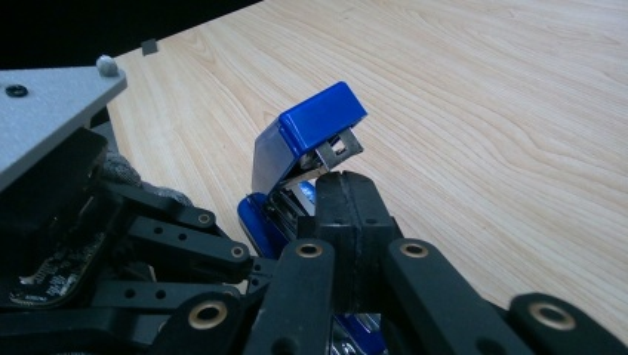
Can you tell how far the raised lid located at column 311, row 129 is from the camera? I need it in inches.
About 3.6 in
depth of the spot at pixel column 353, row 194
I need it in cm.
About 9.7 cm
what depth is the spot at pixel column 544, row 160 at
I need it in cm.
About 20.4 cm
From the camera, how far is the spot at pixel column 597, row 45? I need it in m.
About 0.280 m
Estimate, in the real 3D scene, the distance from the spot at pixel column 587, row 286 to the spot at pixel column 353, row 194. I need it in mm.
About 135 mm
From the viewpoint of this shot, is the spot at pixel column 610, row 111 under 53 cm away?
Yes
